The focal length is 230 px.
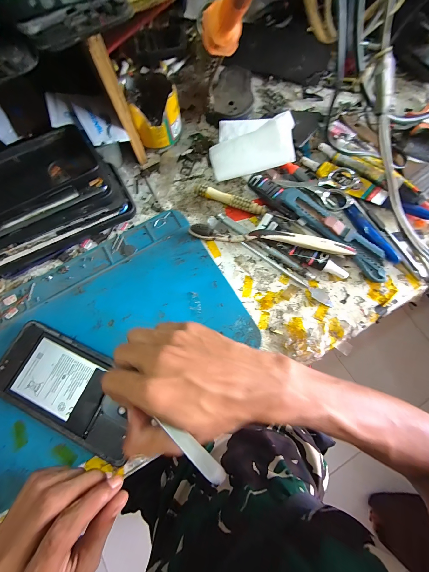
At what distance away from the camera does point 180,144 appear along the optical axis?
319 millimetres

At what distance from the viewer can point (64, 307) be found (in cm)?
25.8

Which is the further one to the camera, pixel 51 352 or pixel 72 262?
pixel 72 262

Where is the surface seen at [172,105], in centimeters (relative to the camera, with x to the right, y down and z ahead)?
(-5.0, -21.4, 27.5)

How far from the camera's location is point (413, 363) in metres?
1.15

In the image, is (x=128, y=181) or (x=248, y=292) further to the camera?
(x=128, y=181)

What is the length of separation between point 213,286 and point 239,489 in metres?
0.26

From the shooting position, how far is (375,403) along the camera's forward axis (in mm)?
205

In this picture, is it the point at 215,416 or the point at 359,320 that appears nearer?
the point at 215,416

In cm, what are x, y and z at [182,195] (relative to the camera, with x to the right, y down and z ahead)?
(-4.1, -11.6, 29.8)

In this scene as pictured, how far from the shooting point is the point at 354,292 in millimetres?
253

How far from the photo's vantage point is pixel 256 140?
0.28m

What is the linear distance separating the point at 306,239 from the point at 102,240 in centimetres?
23.6

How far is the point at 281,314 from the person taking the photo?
24.8cm

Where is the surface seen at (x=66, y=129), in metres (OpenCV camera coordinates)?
(-0.155, -0.163, 0.242)

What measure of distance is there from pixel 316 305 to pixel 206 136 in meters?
0.27

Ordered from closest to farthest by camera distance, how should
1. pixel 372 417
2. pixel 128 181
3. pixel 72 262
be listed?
pixel 372 417 → pixel 72 262 → pixel 128 181

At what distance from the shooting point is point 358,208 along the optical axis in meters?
0.27

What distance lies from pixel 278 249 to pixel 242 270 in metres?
0.05

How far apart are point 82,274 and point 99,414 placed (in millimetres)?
150

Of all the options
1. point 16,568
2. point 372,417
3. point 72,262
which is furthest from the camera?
point 72,262

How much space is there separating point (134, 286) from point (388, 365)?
142.6cm

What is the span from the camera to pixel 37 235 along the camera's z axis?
9.21 inches
